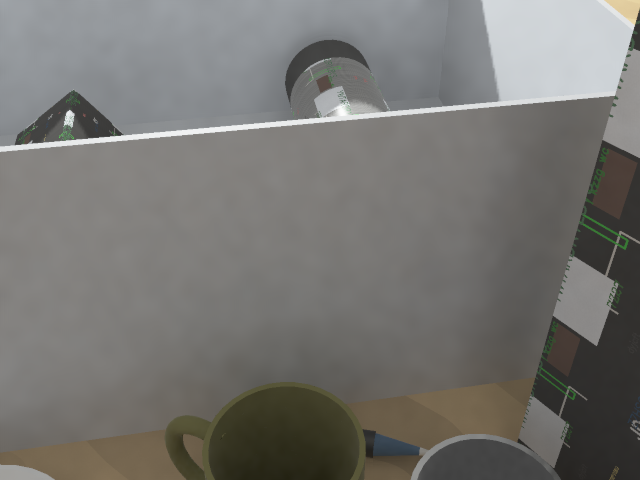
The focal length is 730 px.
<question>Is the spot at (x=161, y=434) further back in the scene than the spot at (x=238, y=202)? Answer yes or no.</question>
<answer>yes</answer>
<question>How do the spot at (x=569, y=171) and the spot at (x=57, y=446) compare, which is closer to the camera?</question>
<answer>the spot at (x=569, y=171)</answer>
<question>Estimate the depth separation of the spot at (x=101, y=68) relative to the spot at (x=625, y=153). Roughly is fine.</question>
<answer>422 mm</answer>
